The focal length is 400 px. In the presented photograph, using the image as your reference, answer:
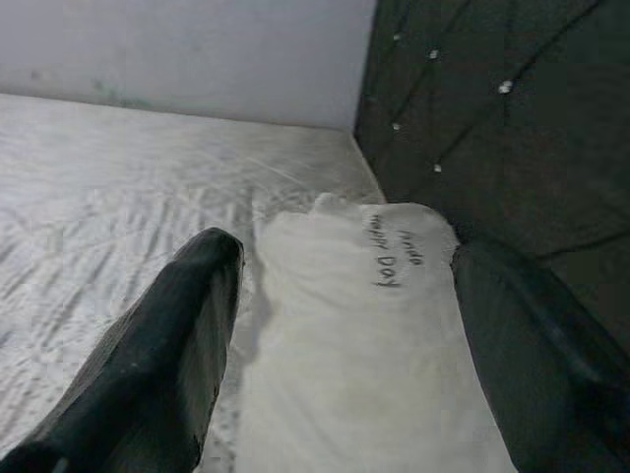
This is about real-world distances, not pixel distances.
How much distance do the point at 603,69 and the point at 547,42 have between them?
10.3cm

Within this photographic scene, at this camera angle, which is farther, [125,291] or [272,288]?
[125,291]

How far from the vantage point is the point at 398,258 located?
1.667 ft

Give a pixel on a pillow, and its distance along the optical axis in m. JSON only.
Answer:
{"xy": [364, 326], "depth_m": 0.418}

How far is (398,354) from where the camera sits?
0.39 m

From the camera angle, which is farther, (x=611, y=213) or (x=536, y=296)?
(x=611, y=213)

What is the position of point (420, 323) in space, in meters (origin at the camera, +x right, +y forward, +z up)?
(0.109, 0.418, -0.094)

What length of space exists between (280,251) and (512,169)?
33.6 centimetres

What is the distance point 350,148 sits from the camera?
1292mm

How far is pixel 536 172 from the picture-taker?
1.581 feet

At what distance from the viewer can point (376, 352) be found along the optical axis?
391mm

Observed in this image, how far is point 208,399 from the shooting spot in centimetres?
7.7

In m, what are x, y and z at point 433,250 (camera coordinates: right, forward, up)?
(0.160, 0.544, -0.025)

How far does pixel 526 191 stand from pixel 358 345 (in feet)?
0.95

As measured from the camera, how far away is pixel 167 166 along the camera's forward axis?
1.03 m

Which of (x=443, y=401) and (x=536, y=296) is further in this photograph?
(x=443, y=401)

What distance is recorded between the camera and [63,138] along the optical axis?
1.08m

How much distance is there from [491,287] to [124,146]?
1.18 metres
